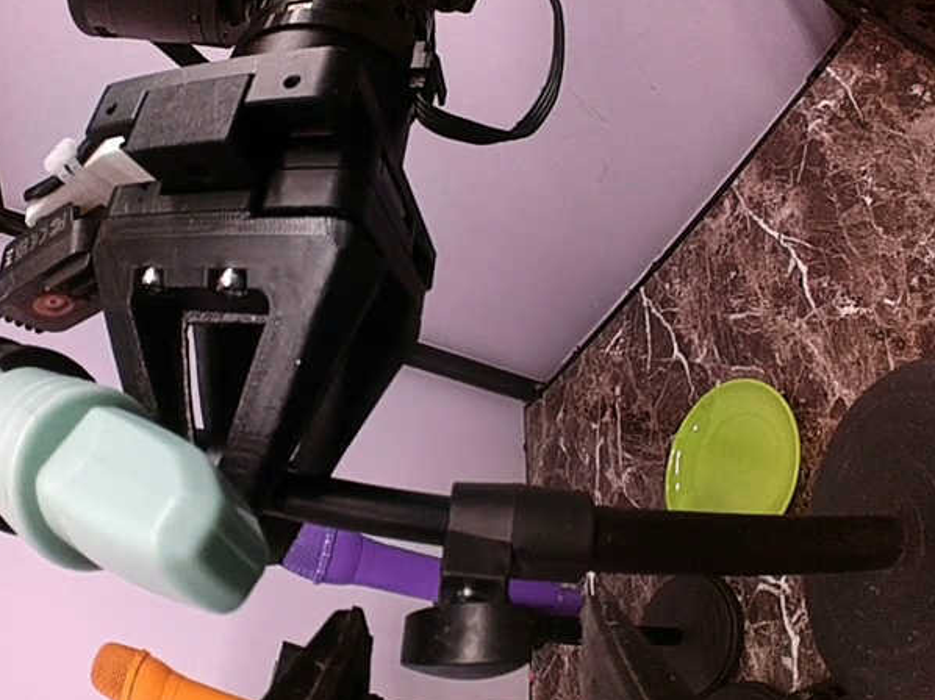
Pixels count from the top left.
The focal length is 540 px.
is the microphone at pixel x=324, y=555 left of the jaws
yes
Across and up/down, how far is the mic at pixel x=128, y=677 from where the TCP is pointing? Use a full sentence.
Lining up the fingers on the mic at pixel x=128, y=677 means moving them 0.219 m to the left and 0.212 m down.
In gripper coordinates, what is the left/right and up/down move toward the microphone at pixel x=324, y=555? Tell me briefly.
Move 0.093 m to the left and 0.168 m down.
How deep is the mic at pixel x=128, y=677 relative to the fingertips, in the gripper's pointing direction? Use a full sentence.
Only counting the approach direction, the mic at pixel x=128, y=677 is forward of the fingertip plane by 0.083 m.
